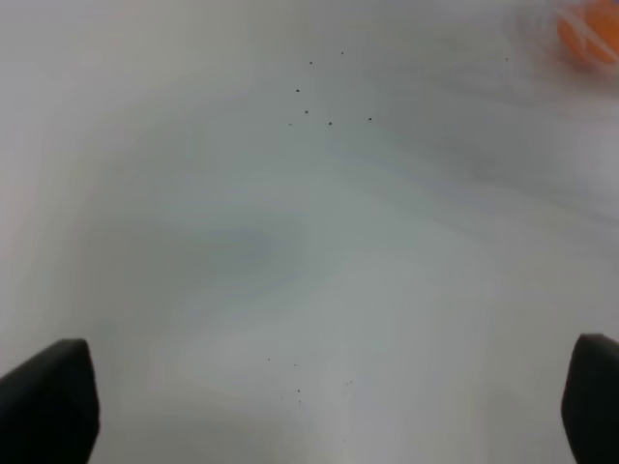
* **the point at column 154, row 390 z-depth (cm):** 36
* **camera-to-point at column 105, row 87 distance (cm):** 49
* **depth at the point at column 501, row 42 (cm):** 52
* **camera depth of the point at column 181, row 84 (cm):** 49
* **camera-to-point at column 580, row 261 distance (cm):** 40
